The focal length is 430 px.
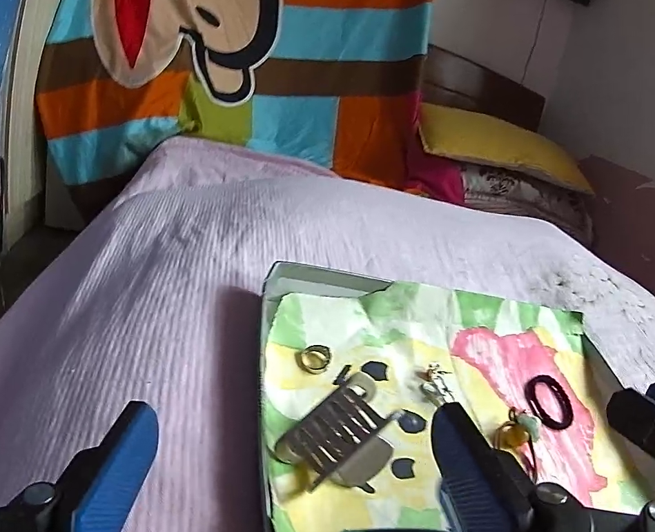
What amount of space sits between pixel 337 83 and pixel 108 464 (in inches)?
57.36

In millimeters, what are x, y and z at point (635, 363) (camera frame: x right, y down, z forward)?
(374, 108, 403)

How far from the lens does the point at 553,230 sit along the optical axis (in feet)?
2.14

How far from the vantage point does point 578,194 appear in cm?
132.3

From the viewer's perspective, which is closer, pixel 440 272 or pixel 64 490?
pixel 64 490

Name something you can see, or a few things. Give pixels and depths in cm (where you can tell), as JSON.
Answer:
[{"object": "gold ring", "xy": [314, 359]}, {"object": "yellow pillow", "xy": [502, 147], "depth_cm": 124.4}, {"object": "shallow tray", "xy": [275, 437]}, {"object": "lilac ribbed cover", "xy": [137, 312], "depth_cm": 25.3}, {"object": "striped monkey blanket", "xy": [247, 23], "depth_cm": 124.0}, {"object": "black hair tie", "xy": [551, 402]}]

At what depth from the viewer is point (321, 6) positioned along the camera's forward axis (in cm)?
130.5

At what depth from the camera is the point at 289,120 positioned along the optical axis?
136.1cm

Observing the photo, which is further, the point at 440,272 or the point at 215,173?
the point at 215,173

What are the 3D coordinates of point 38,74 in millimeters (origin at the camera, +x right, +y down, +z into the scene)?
(-824, -583, 941)

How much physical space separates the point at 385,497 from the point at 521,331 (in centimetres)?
23.3

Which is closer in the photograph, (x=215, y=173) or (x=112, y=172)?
(x=215, y=173)

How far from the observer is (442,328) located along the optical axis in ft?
1.12

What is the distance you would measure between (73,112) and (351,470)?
1.23 m

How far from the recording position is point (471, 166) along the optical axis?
123.9cm

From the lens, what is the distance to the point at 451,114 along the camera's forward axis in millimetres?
1341

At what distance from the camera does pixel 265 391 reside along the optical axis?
8.69 inches

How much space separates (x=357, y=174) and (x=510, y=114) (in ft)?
2.92
